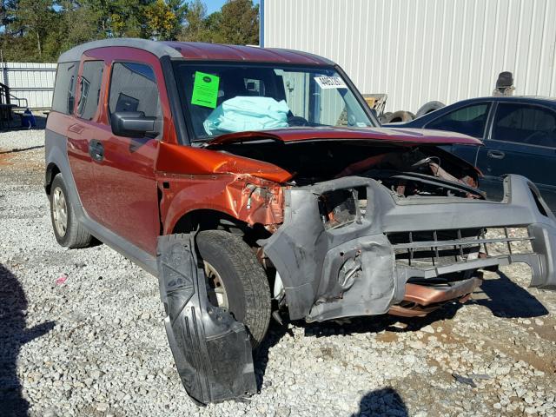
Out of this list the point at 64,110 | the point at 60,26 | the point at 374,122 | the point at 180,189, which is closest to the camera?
the point at 180,189

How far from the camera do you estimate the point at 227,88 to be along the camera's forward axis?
4129 millimetres

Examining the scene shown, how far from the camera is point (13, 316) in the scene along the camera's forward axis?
14.2 feet

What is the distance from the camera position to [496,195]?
6.32m

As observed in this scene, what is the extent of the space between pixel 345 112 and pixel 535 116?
10.2ft

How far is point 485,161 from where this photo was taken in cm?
686

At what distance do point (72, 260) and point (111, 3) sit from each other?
158 ft

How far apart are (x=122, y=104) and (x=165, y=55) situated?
63cm

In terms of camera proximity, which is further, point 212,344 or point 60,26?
point 60,26

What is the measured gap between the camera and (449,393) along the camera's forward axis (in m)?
3.34

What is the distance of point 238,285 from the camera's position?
325 cm

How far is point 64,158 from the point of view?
17.9 ft

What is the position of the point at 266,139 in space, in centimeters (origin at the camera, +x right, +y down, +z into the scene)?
(-7, -42, 344)

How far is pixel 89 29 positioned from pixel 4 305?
49.4m

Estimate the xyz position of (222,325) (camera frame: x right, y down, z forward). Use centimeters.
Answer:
(-29, 62, 303)

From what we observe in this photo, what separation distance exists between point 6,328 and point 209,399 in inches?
74.9

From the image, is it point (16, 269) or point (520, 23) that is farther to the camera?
point (520, 23)

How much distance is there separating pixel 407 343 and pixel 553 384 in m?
0.93

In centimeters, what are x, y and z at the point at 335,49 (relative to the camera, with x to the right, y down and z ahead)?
(149, -412, 1477)

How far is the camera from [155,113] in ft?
13.2

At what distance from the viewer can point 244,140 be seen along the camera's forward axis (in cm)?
338

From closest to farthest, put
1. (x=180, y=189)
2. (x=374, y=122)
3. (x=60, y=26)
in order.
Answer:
(x=180, y=189)
(x=374, y=122)
(x=60, y=26)

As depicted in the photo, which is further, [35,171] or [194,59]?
[35,171]
